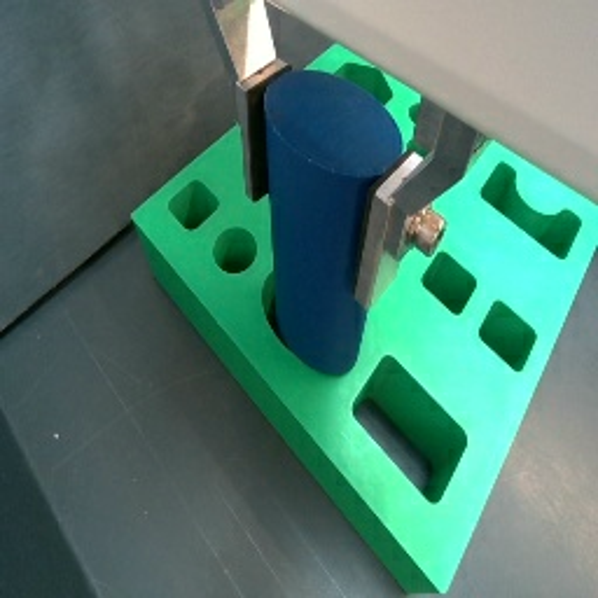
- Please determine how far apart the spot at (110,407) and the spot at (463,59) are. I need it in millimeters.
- Approximately 237mm.
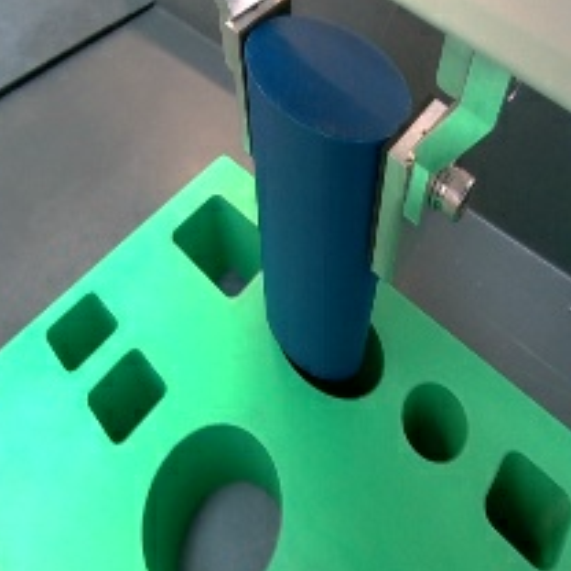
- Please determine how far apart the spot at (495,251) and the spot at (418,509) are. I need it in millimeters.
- Approximately 169mm.
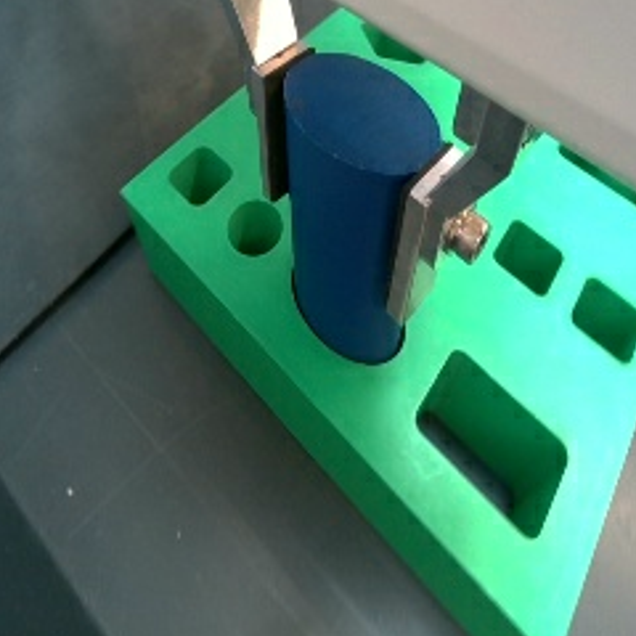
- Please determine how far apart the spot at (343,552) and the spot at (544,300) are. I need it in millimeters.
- Approximately 126mm.
